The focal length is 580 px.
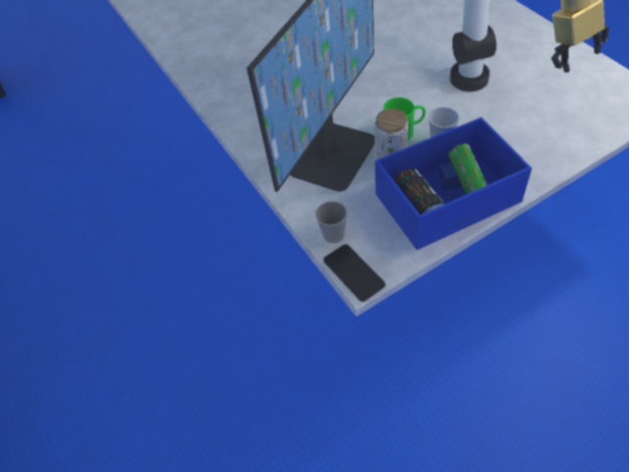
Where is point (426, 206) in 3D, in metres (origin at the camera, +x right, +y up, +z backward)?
(0.255, 0.066, -1.316)

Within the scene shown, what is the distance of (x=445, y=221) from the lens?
1301 millimetres

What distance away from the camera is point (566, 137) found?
150.9 centimetres

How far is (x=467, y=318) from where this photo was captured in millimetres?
1906

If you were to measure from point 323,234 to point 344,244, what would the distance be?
0.176ft

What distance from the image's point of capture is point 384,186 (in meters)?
1.365

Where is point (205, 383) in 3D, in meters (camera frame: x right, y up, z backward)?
(-0.344, -0.469, -1.861)

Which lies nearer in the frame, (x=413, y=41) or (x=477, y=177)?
(x=477, y=177)

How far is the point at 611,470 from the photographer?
5.179 ft

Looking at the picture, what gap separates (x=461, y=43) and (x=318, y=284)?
3.049 ft

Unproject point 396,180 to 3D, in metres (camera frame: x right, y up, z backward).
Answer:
(0.197, 0.133, -1.384)

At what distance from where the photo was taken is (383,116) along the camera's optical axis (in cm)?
140.3

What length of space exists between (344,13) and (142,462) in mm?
1369

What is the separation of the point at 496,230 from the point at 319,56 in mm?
1129

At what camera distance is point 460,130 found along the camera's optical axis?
1.405m

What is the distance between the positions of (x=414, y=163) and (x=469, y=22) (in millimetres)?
431

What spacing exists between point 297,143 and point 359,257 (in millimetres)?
295

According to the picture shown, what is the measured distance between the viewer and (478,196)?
50.51 inches

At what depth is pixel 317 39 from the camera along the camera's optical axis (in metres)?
1.237
